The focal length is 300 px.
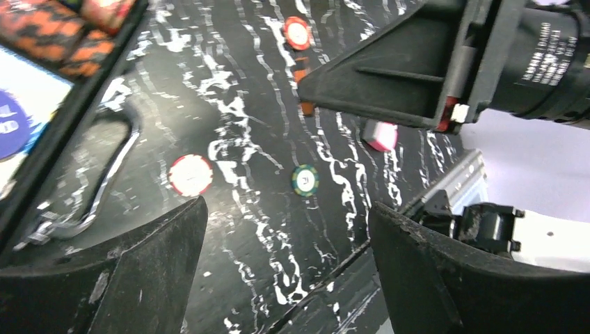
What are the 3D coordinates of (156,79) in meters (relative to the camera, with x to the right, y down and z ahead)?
(-0.123, -0.083, 0.276)

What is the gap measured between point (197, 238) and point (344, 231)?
0.307 meters

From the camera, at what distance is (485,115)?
63.4 centimetres

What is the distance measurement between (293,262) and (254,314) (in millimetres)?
73

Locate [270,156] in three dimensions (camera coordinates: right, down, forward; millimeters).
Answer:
(-21, -15, 349)

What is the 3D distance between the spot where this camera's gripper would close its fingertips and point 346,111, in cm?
6.8

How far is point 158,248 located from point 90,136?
196mm

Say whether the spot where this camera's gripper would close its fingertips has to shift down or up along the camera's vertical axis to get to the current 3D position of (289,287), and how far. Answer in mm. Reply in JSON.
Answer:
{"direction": "down", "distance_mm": 122}

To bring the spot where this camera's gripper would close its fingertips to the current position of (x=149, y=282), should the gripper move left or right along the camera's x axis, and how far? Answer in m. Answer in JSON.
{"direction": "left", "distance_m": 0.040}

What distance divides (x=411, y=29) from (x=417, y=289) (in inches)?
5.36

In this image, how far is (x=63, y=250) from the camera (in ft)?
0.752

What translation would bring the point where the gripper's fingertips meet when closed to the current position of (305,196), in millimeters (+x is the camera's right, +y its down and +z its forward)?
(22, 15, 225)

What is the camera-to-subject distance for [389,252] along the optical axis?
0.385 feet

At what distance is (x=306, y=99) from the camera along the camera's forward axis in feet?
0.589

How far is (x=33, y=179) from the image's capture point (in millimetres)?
189

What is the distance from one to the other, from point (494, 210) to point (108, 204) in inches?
18.69

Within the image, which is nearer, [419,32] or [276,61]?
[419,32]

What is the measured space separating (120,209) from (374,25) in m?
0.445

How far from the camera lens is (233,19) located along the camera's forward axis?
1.073 ft

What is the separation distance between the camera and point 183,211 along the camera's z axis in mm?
122

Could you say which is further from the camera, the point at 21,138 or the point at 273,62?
the point at 273,62

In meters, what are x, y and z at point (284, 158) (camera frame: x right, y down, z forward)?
(-0.005, -0.014, 0.360)

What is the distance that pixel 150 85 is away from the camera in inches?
10.75

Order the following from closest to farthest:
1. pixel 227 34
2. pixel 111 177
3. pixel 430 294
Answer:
pixel 430 294 < pixel 111 177 < pixel 227 34

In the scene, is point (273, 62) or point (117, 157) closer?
point (117, 157)

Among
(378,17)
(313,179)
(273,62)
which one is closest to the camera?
(273,62)

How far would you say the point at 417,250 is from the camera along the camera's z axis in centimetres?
9.2
